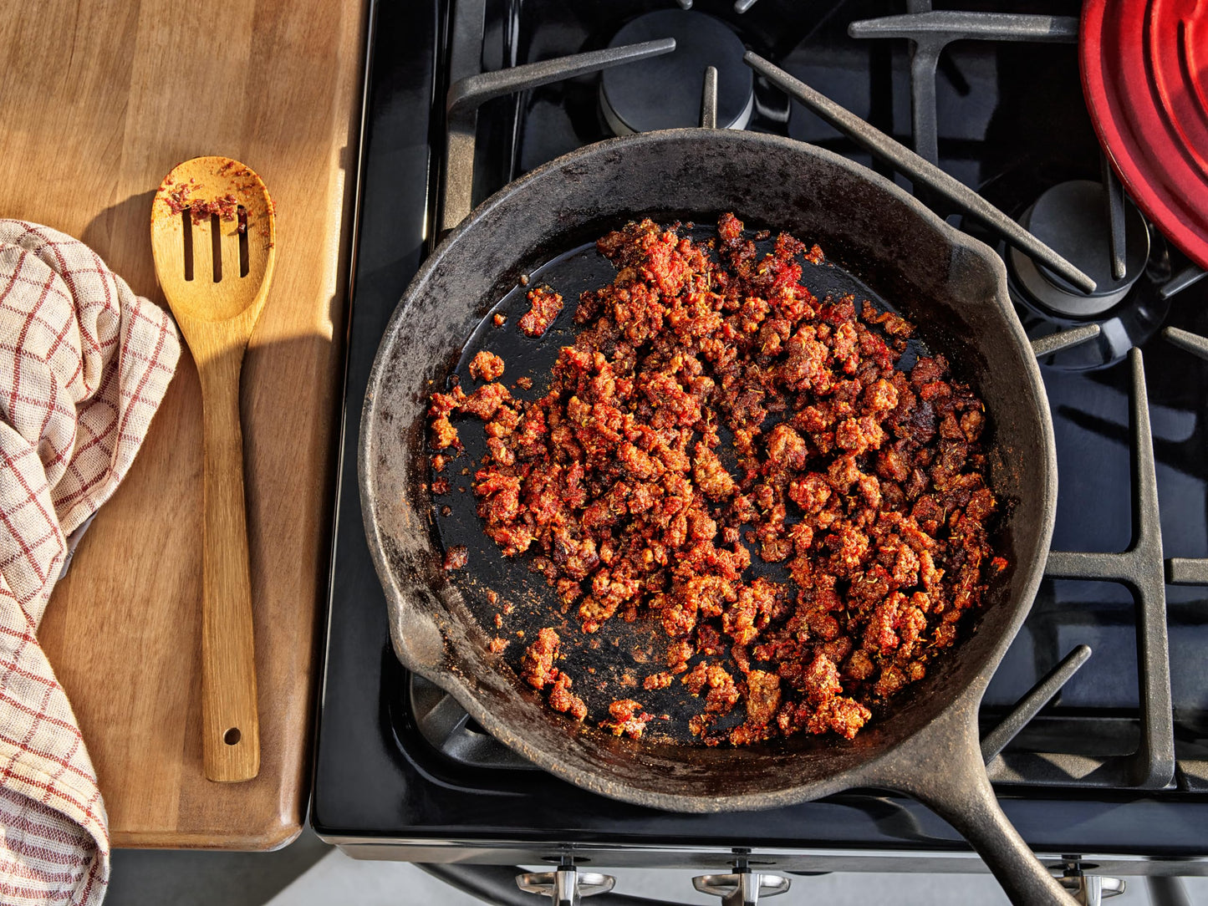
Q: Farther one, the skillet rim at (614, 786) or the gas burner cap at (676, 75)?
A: The gas burner cap
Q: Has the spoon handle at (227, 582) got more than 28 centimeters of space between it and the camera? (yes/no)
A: Yes
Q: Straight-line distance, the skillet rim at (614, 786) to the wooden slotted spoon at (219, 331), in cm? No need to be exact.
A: 29 centimeters
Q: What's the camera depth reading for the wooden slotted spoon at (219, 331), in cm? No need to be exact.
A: 65 centimeters
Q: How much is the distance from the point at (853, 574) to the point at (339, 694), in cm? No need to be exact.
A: 25 centimeters
